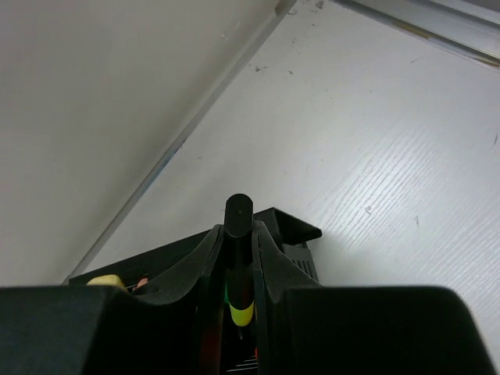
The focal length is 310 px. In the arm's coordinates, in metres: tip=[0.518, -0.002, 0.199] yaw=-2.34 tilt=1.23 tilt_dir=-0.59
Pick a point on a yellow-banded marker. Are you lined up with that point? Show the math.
Yellow-banded marker: at (238, 213)
Spot straight below the gripper: (328, 257)
Error right in the picture: about 0.009 m, after correcting for the viewing angle (in raw pixels, the point is left of the landing spot)
Error up in the picture: about 0.004 m
Picture right, in the arm's axes = (cos(yaw), sin(yaw)) = (cos(-2.34), sin(-2.34)) = (-0.696, -0.718)
Picture up, in the arm's axes = (-sin(yaw), cos(yaw)) = (0.718, -0.696)
Move = error right * picture right + error up * picture up = 0.009 * (-0.696, -0.718) + 0.004 * (0.718, -0.696) = (-0.003, -0.009) m
Target = tip + move = (0.518, -0.002) + (-0.003, -0.009) = (0.515, -0.011) m
Length of the move = sqrt((-0.003)^2 + (-0.009)^2) = 0.009 m
Lined up (within 0.02 m)? 0.009 < 0.02, so yes
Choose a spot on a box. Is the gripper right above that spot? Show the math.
Box: at (296, 231)
Spot straight below the gripper: (328, 257)
Error right in the picture: about -0.008 m
Error up in the picture: about 0.016 m
Picture right, in the arm's axes = (cos(yaw), sin(yaw)) = (cos(-2.34), sin(-2.34)) = (-0.696, -0.718)
Picture up, in the arm's axes = (-sin(yaw), cos(yaw)) = (0.718, -0.696)
Move = error right * picture right + error up * picture up = -0.008 * (-0.696, -0.718) + 0.016 * (0.718, -0.696) = (0.017, -0.005) m
Target = tip + move = (0.518, -0.002) + (0.017, -0.005) = (0.535, -0.007) m
Length of the move = sqrt(0.017^2 + (-0.005)^2) = 0.018 m
Lined up (within 0.02 m)? 0.018 < 0.02, so yes
